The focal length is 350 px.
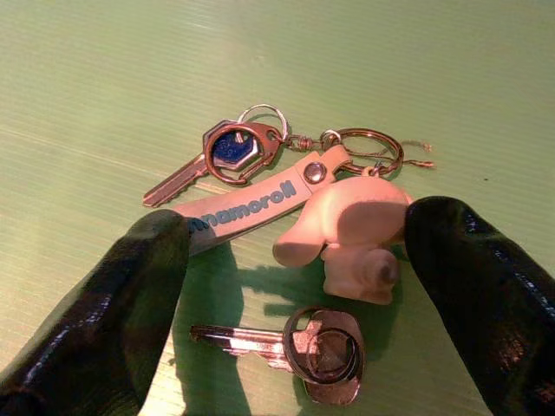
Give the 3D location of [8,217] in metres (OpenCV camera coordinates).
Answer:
(-0.093, 0.004, 0.120)

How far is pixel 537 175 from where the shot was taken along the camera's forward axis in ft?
0.404

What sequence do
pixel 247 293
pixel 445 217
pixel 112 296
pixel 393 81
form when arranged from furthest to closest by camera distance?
pixel 393 81 → pixel 247 293 → pixel 445 217 → pixel 112 296

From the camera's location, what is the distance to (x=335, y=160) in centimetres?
11.8

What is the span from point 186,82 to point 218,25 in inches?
1.33

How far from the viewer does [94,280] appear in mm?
64

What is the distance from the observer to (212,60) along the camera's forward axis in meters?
0.147

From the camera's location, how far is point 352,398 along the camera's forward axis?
90 millimetres

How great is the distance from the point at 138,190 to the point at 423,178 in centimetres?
10.0

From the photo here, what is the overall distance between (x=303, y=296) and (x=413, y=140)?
0.070 m

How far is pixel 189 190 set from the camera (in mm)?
123

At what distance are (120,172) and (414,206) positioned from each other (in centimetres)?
10.0

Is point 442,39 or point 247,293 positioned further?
point 442,39

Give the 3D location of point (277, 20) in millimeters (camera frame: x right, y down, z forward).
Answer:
(0, -82, 155)

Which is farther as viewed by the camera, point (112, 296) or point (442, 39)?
point (442, 39)

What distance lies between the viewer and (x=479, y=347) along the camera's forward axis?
69 millimetres

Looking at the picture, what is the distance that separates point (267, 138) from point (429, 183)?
5.9 centimetres

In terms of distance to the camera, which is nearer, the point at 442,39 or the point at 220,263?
the point at 220,263

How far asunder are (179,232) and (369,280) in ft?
0.166

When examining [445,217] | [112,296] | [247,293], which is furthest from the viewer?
[247,293]

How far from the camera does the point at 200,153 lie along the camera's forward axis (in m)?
0.125

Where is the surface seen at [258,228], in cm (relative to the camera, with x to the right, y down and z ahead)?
(-0.6, 0.8, 11.6)

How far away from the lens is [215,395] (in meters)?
0.097
